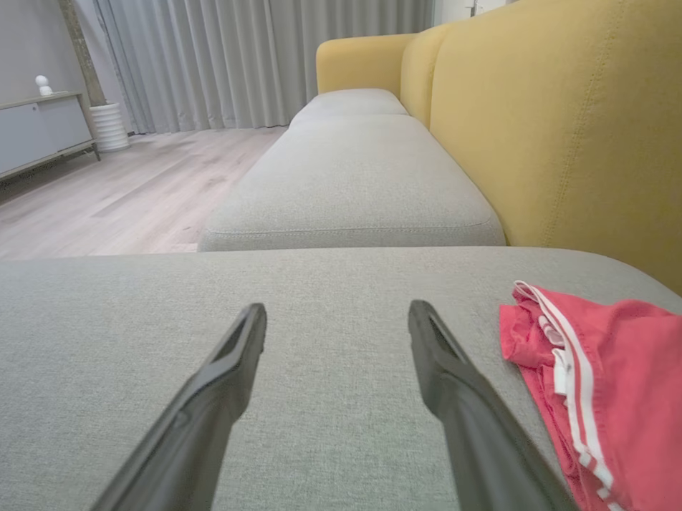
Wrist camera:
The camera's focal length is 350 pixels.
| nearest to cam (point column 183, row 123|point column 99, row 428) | Point column 99, row 428. |
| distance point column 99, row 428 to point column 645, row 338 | 0.380 meters. |
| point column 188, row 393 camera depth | 0.071 meters. |
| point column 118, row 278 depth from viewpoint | 0.404 meters. |
